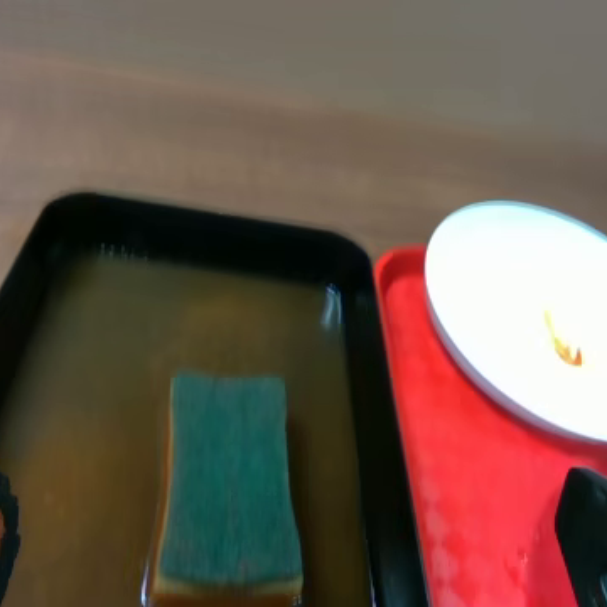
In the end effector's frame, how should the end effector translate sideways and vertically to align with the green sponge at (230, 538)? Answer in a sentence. Move the gripper 20 mm to the left and 93 mm down.
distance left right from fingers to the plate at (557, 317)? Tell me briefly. 180 mm to the right, roughly.
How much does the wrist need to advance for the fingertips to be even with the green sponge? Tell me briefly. Approximately 71 mm.
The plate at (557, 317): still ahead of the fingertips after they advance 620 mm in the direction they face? no
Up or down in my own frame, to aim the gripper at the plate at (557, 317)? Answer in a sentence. In the gripper frame, pointing straight at the plate at (557, 317) requires the gripper to move down.
